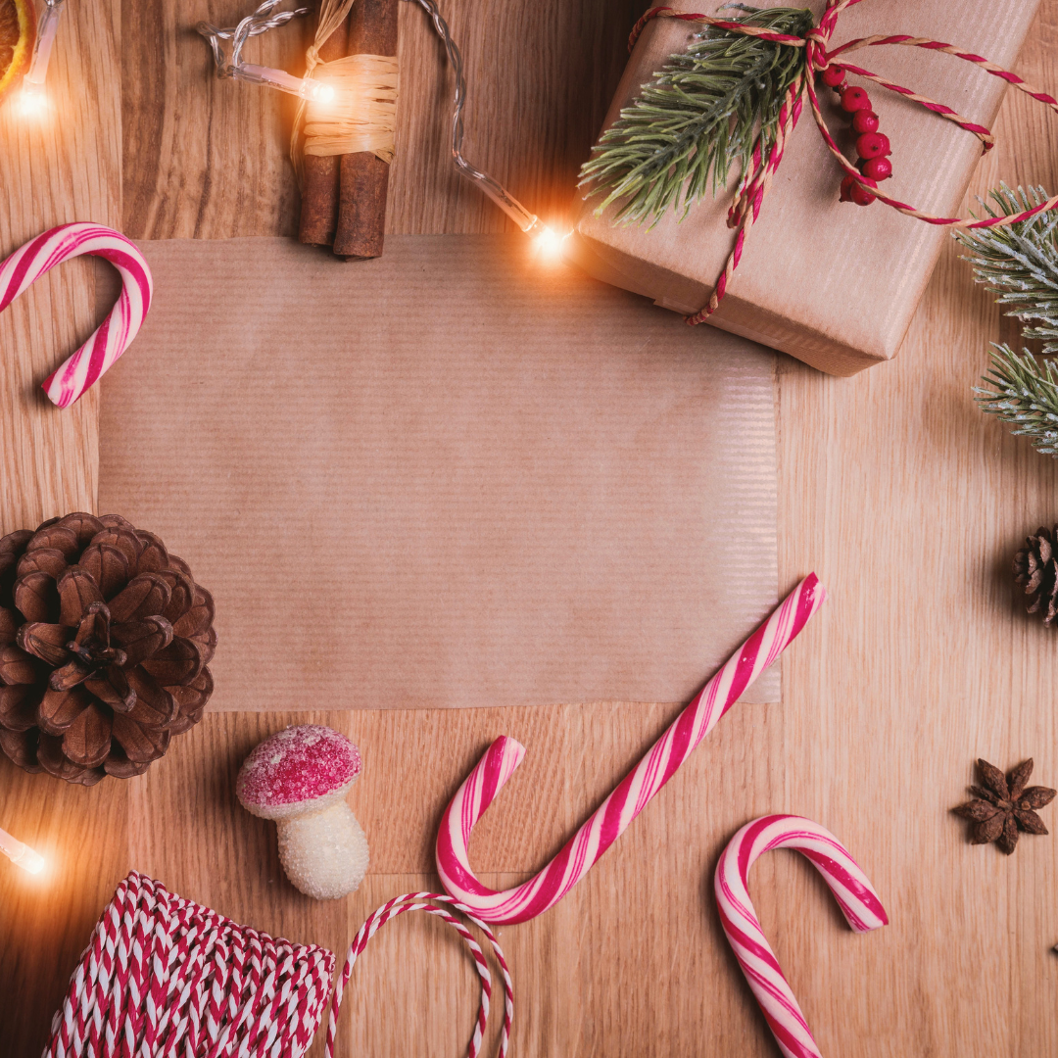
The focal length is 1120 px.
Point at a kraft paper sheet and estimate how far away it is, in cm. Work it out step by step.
Location: (442, 474)
Endpoints: (104, 406), (776, 543)
Apparent size = sqrt((776 - 104)^2 + (543 - 406)^2) = 686 px
True size ≈ 19.1 cm
Depth = focal length * true size / apparent size = 1120 * 19.1 / 686 = 31.2 cm
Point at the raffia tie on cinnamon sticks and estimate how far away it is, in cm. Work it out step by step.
Location: (355, 108)
Endpoints: (333, 154), (381, 55)
Apparent size = sqrt((381 - 333)^2 + (154 - 55)^2) = 110 px
True size ≈ 2.9 cm
Depth = focal length * true size / apparent size = 1120 * 2.9 / 110 = 29.5 cm
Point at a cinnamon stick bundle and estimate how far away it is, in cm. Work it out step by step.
Location: (322, 169)
Endpoints: (314, 246), (346, 19)
Apparent size = sqrt((346 - 314)^2 + (246 - 19)^2) = 229 px
True size ≈ 6.2 cm
Depth = focal length * true size / apparent size = 1120 * 6.2 / 229 = 30.3 cm
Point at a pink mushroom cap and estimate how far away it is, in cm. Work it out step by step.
Location: (298, 771)
Endpoints: (236, 794), (358, 749)
Apparent size = sqrt((358 - 236)^2 + (794 - 749)^2) = 130 px
True size ≈ 3.3 cm
Depth = focal length * true size / apparent size = 1120 * 3.3 / 130 = 28.4 cm
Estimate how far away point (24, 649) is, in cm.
26.4
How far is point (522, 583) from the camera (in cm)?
31.0
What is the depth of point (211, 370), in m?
0.312
